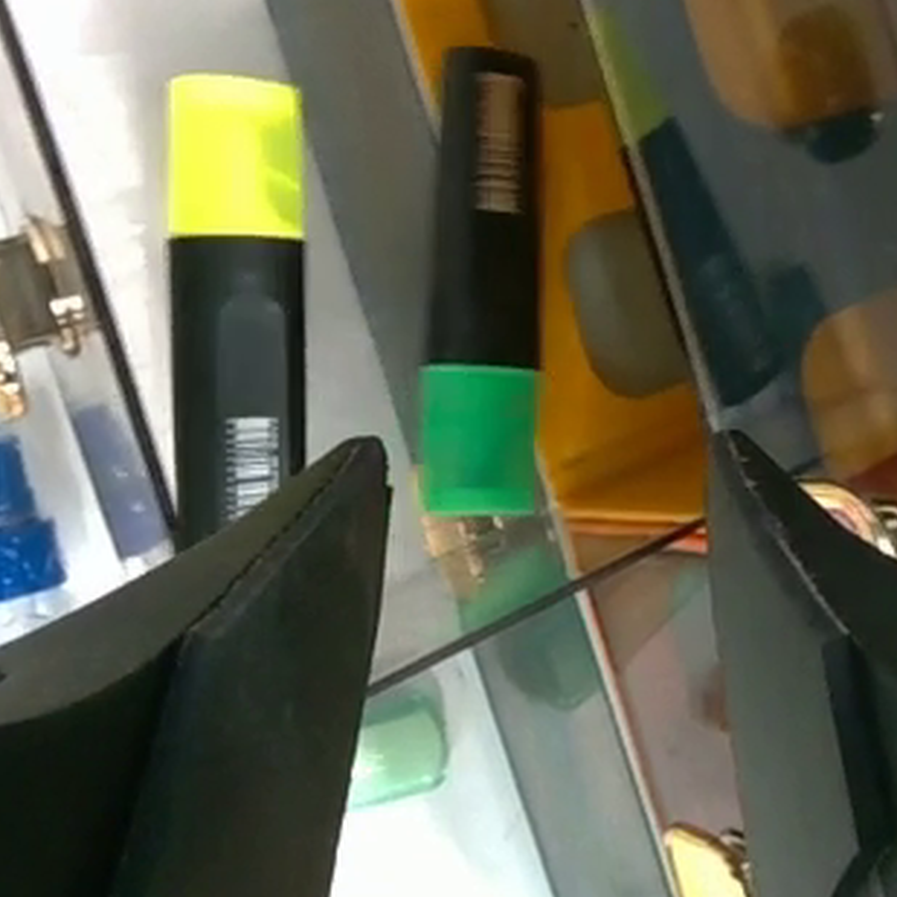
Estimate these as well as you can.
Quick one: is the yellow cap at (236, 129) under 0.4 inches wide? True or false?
false
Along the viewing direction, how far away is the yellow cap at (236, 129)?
Roughly 227 millimeters from the viewpoint.
